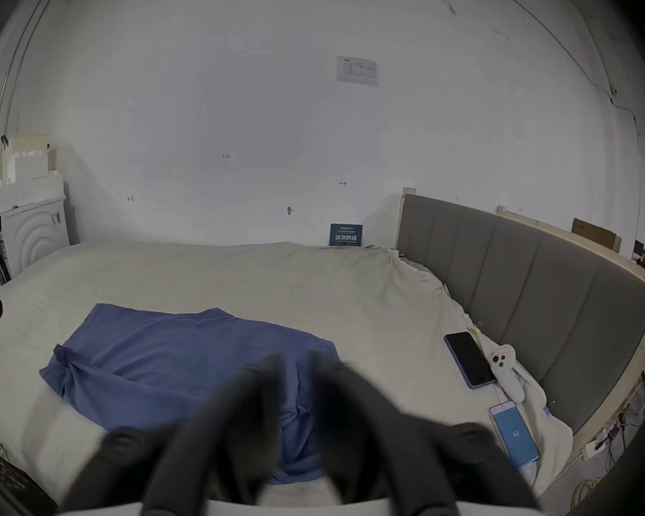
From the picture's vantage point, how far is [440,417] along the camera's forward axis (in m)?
0.306

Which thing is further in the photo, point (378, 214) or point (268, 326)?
point (378, 214)

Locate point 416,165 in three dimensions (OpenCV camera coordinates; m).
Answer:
(0.535, -0.513, 1.143)

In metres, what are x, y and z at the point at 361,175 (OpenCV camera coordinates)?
(0.212, -0.429, 1.137)

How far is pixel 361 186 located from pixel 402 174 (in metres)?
0.245

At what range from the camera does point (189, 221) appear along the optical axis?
1104 mm

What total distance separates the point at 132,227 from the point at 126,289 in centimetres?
77.8

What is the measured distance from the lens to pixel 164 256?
0.867 meters

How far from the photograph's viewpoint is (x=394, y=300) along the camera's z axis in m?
0.660

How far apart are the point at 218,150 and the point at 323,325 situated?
101.0 cm

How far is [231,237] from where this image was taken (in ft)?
3.822

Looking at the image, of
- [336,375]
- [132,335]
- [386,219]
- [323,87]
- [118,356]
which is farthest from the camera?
[386,219]

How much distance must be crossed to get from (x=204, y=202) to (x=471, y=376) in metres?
1.304

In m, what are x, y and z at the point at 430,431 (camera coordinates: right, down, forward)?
(0.035, 0.054, 0.053)

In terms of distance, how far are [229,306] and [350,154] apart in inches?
36.74

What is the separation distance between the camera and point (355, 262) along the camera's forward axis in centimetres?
96.4

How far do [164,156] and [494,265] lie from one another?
151.7cm

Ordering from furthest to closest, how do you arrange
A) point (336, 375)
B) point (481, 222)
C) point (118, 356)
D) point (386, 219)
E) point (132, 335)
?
point (386, 219) > point (481, 222) > point (132, 335) > point (118, 356) > point (336, 375)

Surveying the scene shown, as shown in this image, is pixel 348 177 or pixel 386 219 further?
pixel 386 219

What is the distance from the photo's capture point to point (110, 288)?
0.537 m

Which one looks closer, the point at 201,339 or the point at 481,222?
the point at 201,339

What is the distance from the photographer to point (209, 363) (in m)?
0.372

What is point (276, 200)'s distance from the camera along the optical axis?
1132 mm
